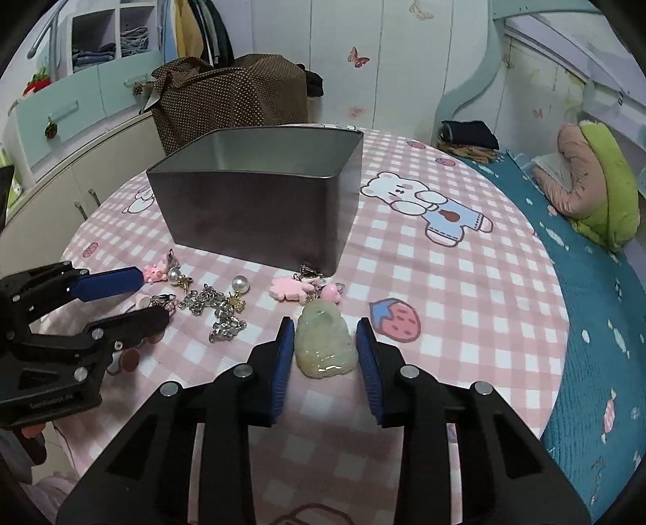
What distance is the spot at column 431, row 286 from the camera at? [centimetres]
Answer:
15.1 cm
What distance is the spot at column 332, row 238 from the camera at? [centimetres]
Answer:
13.8 cm
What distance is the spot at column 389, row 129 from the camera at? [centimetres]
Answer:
132.2 cm
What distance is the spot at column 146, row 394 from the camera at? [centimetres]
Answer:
9.7 cm
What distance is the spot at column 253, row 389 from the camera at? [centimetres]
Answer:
6.9 cm
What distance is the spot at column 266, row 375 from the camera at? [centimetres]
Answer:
7.6 cm
